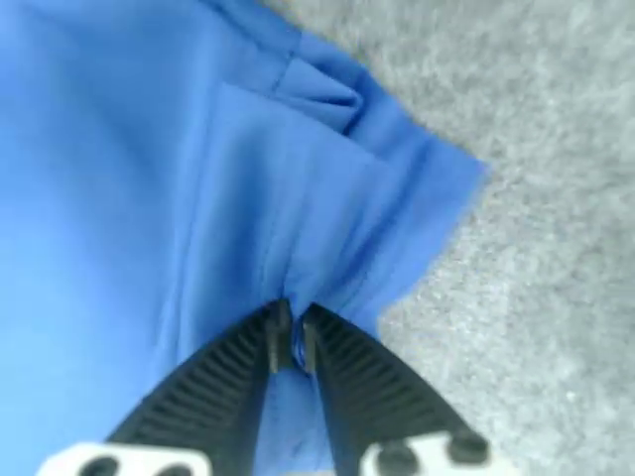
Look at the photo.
Q: Distance from the blue shirt near 150,178 to point 383,170?
A: 6.9 centimeters
Q: Need depth of the blue shirt near 150,178 from the camera.
A: 13.3 centimeters
Q: Please report the distance between the lens and point 130,176.
A: 13.3 centimeters
